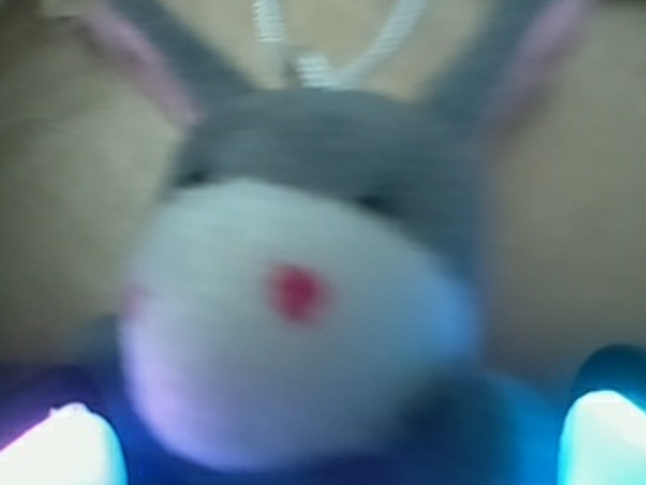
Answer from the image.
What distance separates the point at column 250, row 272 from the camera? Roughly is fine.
About 5 centimetres

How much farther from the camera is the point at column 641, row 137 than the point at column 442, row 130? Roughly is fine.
About 3 centimetres

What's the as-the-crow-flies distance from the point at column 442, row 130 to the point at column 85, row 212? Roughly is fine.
About 6 centimetres

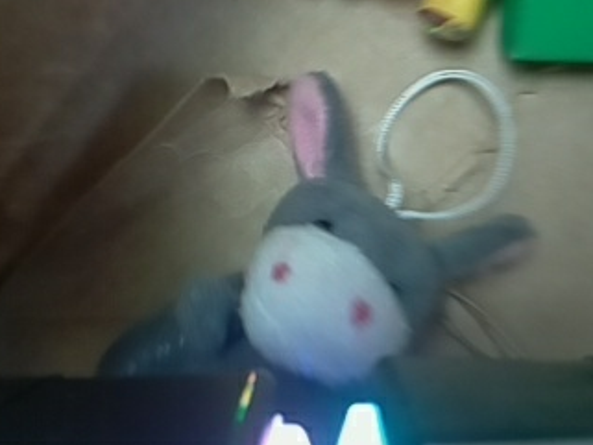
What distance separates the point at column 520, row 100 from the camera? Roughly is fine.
About 14 centimetres

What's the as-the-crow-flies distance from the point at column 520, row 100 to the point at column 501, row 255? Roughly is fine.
About 4 centimetres

